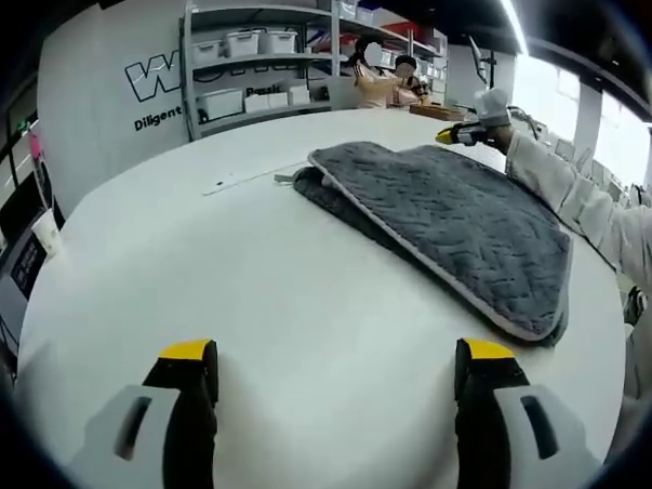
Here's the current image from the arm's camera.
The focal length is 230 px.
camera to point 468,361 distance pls 7.9 cm
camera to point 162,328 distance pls 13.0 cm
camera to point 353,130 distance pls 59.9 cm
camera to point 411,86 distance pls 128.6 cm
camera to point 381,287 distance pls 15.8 cm
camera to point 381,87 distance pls 123.0 cm
